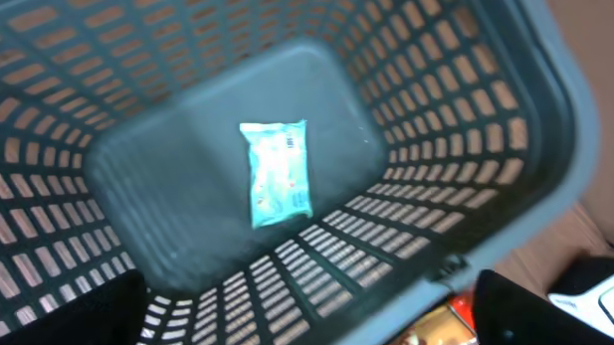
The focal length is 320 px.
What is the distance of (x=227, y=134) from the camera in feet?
1.39

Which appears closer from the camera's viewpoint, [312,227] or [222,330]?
[222,330]

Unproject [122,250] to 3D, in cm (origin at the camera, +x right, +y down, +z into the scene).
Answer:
(-21.4, 9.0, 37.0)

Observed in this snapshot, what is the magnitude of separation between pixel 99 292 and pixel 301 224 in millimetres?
363

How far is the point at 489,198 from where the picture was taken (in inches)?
10.25

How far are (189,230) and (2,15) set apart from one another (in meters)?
0.28

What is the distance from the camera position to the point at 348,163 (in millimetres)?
456

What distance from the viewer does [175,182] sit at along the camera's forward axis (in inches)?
15.95

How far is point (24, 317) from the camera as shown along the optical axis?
0.723 ft

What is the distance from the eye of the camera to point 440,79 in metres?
0.32

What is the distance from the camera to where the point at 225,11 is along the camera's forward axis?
0.28 meters

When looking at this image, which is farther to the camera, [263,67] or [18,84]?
[263,67]

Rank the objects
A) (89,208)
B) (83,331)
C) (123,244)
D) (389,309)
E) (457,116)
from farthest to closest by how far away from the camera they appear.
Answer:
1. (123,244)
2. (89,208)
3. (457,116)
4. (389,309)
5. (83,331)

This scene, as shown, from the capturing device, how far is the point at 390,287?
227 millimetres

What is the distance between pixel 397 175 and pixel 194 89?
0.28 m

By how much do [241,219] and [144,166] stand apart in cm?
13.6

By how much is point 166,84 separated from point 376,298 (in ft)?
0.97

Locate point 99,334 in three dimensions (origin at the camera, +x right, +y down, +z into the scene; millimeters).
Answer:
(-49, 38, 74)

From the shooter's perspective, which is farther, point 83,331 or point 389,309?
point 389,309

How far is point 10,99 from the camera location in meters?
0.24

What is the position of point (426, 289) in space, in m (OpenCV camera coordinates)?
(0.079, 0.078, 0.214)

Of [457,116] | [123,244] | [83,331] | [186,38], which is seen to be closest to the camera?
[83,331]

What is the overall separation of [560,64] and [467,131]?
10.1 cm
